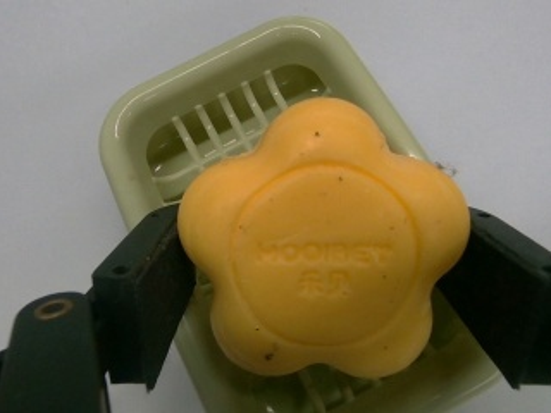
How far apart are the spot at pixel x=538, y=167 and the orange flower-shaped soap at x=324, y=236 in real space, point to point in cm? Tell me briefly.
The distance is about 11.0 cm.
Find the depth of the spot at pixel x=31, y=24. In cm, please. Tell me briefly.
16.5 cm or so.
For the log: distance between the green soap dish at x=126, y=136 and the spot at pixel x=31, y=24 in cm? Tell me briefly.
Around 9.9 cm.
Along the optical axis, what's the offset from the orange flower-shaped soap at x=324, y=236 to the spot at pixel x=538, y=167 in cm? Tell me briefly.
by 6.6 cm
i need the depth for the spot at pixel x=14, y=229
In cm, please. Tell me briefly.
Somewhere near 14.3 cm.
